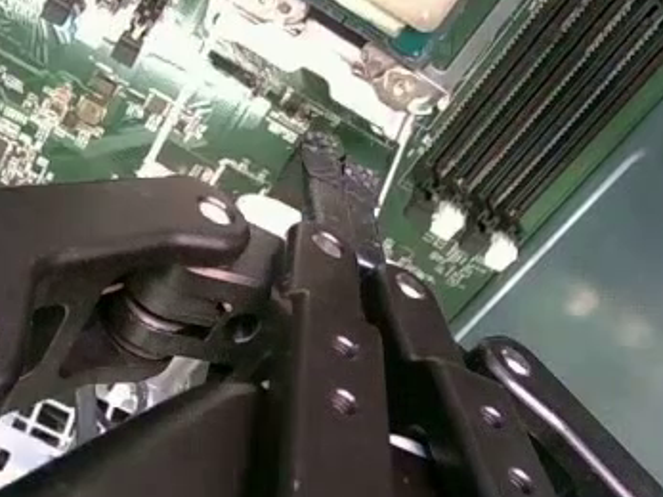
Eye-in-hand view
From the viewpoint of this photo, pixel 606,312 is 20.7 cm away.
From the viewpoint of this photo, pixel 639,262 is 20.6 cm away.
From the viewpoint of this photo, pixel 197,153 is 23.1 cm away.
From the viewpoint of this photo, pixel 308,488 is 6.8 cm away.
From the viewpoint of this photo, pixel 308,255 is 11.6 cm away.
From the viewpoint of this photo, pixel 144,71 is 21.6 cm away.
